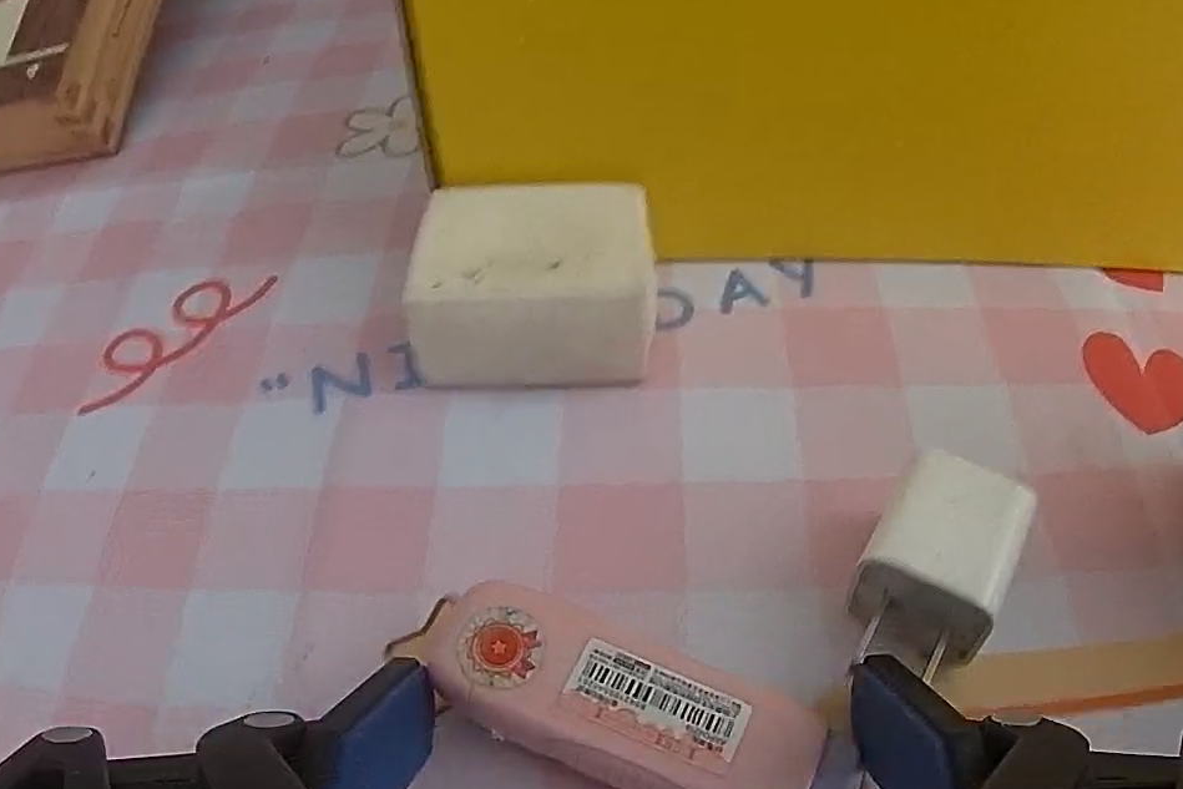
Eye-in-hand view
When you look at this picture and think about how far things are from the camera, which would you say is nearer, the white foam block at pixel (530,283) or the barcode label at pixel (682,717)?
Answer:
Should be the barcode label.
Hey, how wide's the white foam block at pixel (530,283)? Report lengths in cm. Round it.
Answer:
Approximately 5 cm.
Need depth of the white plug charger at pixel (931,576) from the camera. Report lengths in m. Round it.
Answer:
Depth: 0.15 m.
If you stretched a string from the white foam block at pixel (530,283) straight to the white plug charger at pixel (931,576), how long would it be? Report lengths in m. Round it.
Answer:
Best guess: 0.10 m.
